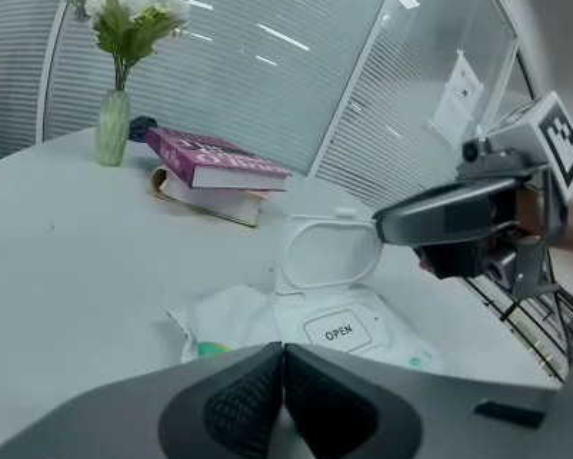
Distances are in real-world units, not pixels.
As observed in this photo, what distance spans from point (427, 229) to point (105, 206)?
0.322 m

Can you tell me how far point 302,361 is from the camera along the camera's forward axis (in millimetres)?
87

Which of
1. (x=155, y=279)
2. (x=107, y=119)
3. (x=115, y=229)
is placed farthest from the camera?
(x=107, y=119)

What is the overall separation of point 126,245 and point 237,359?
6.60 inches

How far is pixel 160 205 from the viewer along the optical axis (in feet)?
0.870

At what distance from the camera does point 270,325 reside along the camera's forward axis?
0.425 ft

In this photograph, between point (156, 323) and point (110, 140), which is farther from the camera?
point (110, 140)

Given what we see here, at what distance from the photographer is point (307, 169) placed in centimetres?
92.6

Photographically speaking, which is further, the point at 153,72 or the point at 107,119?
the point at 153,72

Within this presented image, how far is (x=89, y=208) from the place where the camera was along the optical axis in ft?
0.643

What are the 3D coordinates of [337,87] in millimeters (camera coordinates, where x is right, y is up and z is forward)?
(208, 574, 778)

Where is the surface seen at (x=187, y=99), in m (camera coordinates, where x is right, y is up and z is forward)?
(-0.338, 0.453, 0.646)

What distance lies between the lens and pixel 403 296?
30.1 cm

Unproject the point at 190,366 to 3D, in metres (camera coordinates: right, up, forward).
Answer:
(-0.037, -0.054, 0.071)

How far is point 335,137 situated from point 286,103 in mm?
258

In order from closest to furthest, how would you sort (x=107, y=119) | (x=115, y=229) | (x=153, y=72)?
(x=115, y=229) < (x=107, y=119) < (x=153, y=72)

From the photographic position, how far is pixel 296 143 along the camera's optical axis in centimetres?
85.2

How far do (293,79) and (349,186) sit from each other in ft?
1.810

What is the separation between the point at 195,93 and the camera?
64.5 cm

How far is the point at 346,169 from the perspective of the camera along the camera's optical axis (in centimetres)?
98.5

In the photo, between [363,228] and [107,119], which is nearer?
[363,228]

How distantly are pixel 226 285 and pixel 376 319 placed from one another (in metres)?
0.130

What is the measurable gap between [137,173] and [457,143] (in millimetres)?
1647
